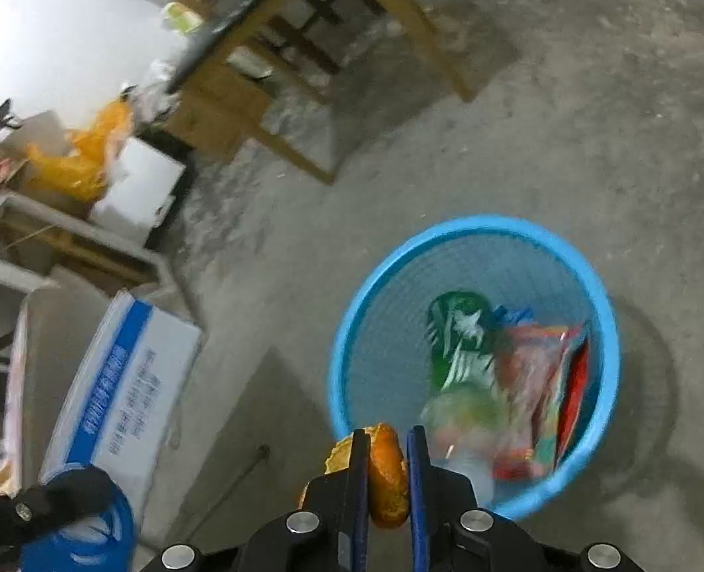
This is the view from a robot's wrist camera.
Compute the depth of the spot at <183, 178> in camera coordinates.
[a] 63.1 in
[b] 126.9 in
[a] 63.1 in
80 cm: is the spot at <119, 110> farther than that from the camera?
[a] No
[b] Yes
[b] Yes
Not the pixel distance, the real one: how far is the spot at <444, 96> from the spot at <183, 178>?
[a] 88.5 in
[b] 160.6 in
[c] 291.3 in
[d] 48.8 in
[d] 48.8 in
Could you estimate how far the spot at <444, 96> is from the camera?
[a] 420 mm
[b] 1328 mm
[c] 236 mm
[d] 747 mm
[d] 747 mm
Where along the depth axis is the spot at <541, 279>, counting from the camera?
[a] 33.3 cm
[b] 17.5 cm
[a] 33.3 cm
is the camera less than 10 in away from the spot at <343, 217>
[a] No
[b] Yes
[a] No
